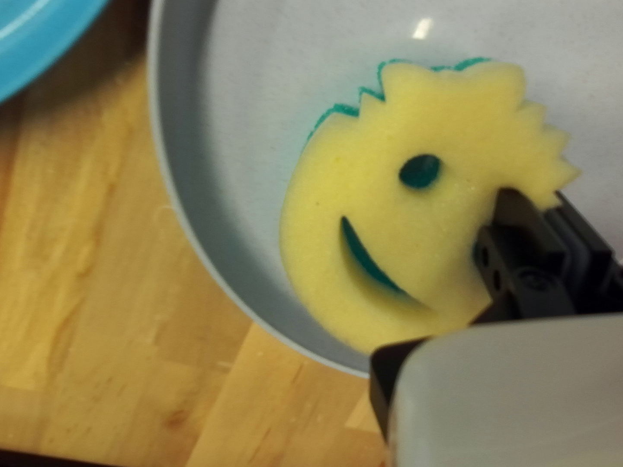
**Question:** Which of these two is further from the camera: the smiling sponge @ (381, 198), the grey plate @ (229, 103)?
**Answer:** The grey plate

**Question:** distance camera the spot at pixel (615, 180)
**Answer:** 0.194 m

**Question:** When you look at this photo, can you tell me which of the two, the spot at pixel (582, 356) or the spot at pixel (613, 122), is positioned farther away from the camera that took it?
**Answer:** The spot at pixel (613, 122)

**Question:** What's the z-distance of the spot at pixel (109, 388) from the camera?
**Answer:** 0.222 m

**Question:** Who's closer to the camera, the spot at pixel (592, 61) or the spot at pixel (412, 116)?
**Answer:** The spot at pixel (412, 116)

